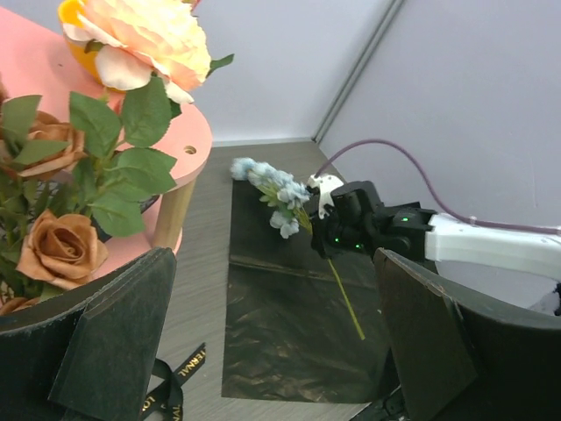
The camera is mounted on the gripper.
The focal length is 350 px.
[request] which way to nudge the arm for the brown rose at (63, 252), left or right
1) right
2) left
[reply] 2
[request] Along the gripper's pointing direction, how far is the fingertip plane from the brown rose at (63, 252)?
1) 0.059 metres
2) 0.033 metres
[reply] 2
